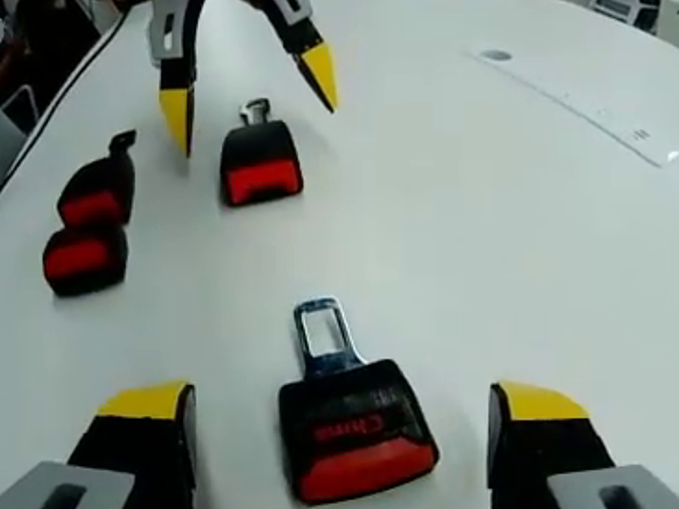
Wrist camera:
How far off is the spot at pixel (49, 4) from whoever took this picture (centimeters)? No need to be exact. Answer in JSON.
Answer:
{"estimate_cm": 73}
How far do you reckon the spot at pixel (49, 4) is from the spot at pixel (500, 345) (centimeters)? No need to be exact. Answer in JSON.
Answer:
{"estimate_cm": 133}
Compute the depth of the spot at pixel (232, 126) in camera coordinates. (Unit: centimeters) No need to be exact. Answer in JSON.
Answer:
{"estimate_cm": 33}
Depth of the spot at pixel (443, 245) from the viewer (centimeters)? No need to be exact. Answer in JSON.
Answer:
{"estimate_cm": 21}
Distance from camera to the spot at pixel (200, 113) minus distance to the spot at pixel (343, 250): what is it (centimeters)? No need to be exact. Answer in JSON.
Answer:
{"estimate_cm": 14}
